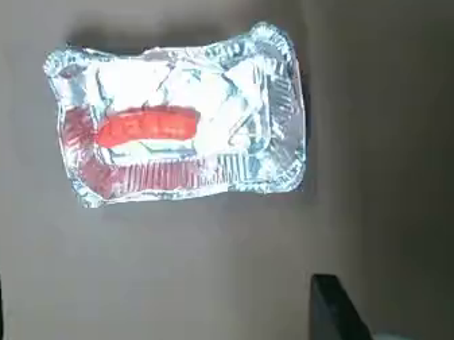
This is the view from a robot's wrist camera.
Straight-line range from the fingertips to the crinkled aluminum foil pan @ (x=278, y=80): 14 inches.
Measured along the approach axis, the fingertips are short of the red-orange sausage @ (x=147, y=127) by 14 inches.
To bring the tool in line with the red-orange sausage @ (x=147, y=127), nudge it left.
